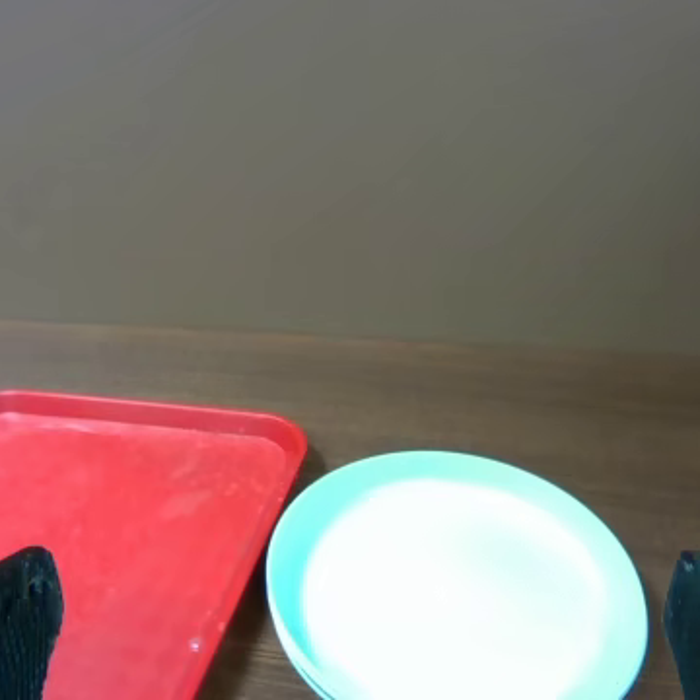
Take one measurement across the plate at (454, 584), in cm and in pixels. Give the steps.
Real span ≈ 18.3 cm
Edges: (267, 576), (636, 573)
Span in the image = sqrt((636 - 267)^2 + (576 - 573)^2) = 369 px
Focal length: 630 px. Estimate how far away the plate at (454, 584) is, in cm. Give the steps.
Depth = focal length * real span / span in the image = 630 * 18.3 / 369 = 31.2 cm
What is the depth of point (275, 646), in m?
0.300
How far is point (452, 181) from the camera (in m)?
0.566
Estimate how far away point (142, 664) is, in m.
0.289
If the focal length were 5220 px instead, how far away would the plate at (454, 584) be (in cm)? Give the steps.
Depth = focal length * real span / span in the image = 5220 * 18.3 / 369 = 258.9 cm
